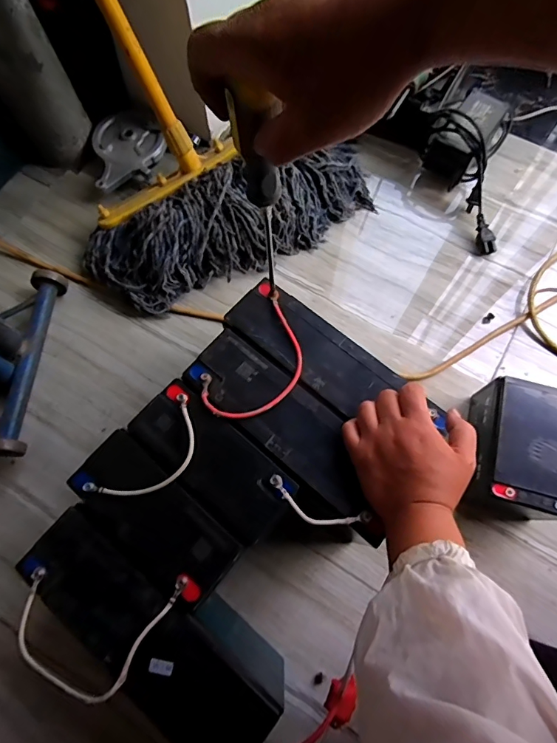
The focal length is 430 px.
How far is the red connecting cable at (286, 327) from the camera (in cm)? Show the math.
Edge pixels: (278, 292), (204, 406)
True size: about 14.7 cm
Apparent size = sqrt((278 - 204)^2 + (406 - 292)^2) = 136 px
Depth = focal length * true size / apparent size = 430 * 14.7 / 136 = 46.5 cm
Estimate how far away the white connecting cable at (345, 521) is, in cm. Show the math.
Edge pixels: (269, 480), (367, 521)
True size: about 10.2 cm
Apparent size = sqrt((367 - 269)^2 + (521 - 480)^2) = 106 px
Depth = focal length * true size / apparent size = 430 * 10.2 / 106 = 41.4 cm
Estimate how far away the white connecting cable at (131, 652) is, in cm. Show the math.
Edge pixels: (28, 592), (183, 591)
True size: about 13.4 cm
Apparent size = sqrt((183 - 28)^2 + (592 - 591)^2) = 155 px
Depth = focal length * true size / apparent size = 430 * 13.4 / 155 = 37.2 cm
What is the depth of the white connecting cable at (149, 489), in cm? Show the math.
Edge pixels: (84, 492), (186, 394)
True size: about 13.9 cm
Apparent size = sqrt((186 - 84)^2 + (492 - 394)^2) = 141 px
Depth = focal length * true size / apparent size = 430 * 13.9 / 141 = 42.4 cm
